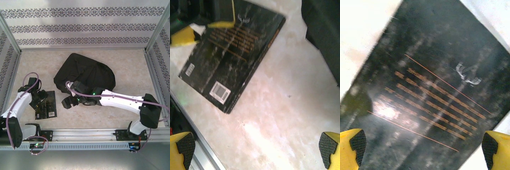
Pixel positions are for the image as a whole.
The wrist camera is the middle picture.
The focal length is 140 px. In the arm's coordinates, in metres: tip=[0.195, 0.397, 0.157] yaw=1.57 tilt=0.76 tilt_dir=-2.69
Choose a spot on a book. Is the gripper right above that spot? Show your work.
Book: pixel (231, 52)
Going straight down, the gripper lands at: (291, 126)
Gap right in the image ≈ -0.102 m
Gap up in the image ≈ 0.137 m
Image right, in the arm's axes = (cos(yaw), sin(yaw)) = (cos(1.57), sin(1.57)) = (0.001, 1.000)
Image up, in the arm's axes = (-sin(yaw), cos(yaw)) = (-1.000, 0.001)
Move = gap right × image right + gap up × image up = -0.102 × (0.001, 1.000) + 0.137 × (-1.000, 0.001) = (-0.137, -0.102) m
Target = tip + move = (0.195, 0.397) + (-0.137, -0.102) = (0.058, 0.295) m
Distance to move = √((-0.137)² + (-0.102)²) = 0.171 m
Lined up (within 0.02 m)? 0.171 ≥ 0.02, so no
